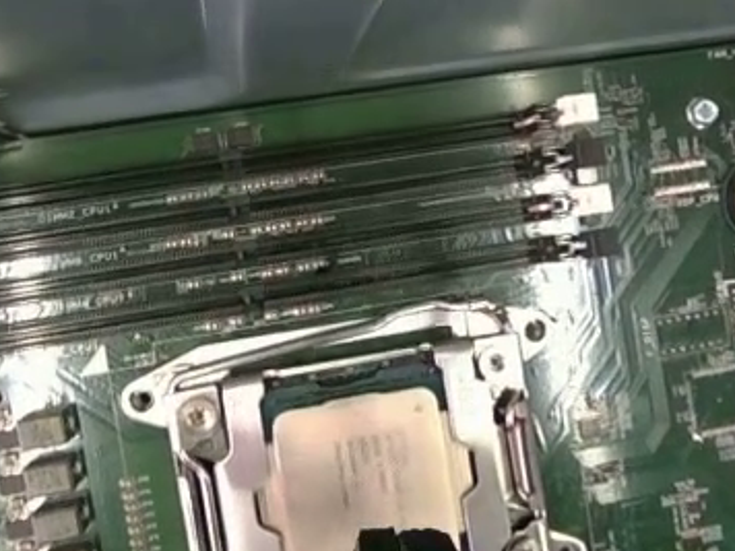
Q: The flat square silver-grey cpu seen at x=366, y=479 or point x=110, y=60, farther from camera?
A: The flat square silver-grey cpu seen at x=366, y=479.
